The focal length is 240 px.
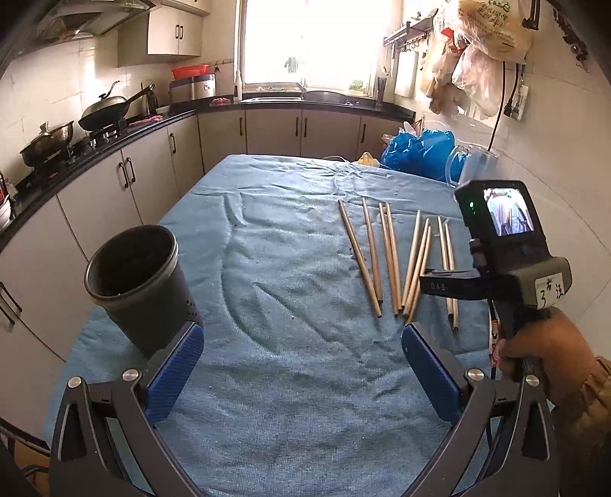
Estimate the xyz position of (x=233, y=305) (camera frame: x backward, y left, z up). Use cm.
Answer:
(-23.3, 7.3, -5.1)

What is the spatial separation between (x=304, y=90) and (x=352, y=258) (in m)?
1.654

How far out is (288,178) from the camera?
18.58 inches

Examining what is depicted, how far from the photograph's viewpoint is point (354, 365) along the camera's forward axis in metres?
0.192

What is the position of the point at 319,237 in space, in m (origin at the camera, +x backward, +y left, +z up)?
(-0.328, -0.023, 0.026)

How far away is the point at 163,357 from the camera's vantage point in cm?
7.6

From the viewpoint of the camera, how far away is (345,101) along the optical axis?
4.499 feet

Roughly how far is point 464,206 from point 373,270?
14.2cm

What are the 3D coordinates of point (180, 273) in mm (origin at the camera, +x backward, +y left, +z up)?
(-158, 92, -13)

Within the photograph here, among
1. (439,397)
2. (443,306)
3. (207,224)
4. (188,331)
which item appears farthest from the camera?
(207,224)

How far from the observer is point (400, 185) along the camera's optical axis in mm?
499

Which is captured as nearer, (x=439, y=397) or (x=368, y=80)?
(x=439, y=397)

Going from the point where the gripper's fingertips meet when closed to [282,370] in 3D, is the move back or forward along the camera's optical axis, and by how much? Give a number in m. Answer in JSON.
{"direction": "forward", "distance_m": 0.054}

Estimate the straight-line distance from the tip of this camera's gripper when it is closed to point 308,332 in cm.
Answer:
9.5

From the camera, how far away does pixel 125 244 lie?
6.16 inches

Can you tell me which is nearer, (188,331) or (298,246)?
(188,331)

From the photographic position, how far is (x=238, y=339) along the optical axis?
204 mm

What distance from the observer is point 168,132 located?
1039mm

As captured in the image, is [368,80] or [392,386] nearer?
[392,386]

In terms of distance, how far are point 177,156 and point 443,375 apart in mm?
1532

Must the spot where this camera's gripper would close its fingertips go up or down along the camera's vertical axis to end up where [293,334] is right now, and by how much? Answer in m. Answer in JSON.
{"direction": "down", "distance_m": 0.040}

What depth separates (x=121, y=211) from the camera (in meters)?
0.816

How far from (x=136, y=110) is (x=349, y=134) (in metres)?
1.578

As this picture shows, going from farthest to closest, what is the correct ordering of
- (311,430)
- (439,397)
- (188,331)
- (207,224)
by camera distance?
(207,224), (311,430), (188,331), (439,397)

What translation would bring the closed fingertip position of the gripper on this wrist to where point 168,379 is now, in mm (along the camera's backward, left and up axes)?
(59, 53, -14)

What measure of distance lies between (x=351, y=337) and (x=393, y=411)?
0.277ft

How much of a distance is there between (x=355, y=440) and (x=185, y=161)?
1.593m
